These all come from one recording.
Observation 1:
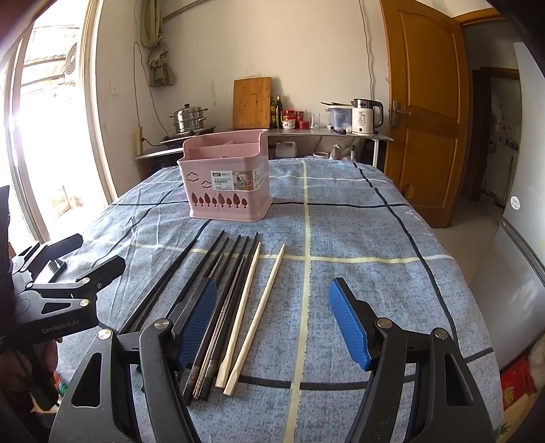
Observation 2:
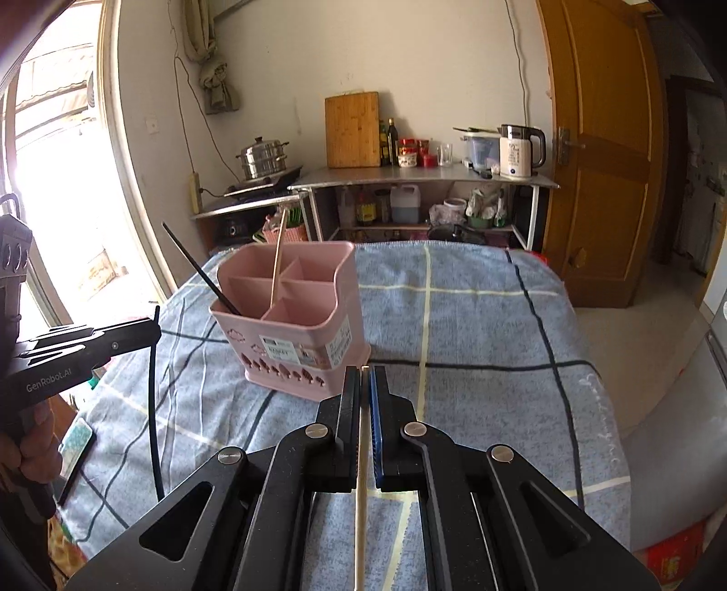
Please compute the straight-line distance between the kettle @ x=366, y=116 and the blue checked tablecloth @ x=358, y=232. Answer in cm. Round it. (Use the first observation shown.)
112 centimeters.
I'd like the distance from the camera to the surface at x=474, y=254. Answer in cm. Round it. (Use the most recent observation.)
50 centimeters.
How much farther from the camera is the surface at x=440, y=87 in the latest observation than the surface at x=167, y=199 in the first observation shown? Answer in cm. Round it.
65 centimeters.
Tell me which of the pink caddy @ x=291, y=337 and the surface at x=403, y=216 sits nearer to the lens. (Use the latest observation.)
The pink caddy @ x=291, y=337.
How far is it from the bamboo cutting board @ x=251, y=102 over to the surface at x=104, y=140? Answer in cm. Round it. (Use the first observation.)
115 centimeters.
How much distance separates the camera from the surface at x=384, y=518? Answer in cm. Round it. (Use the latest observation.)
18 centimeters.
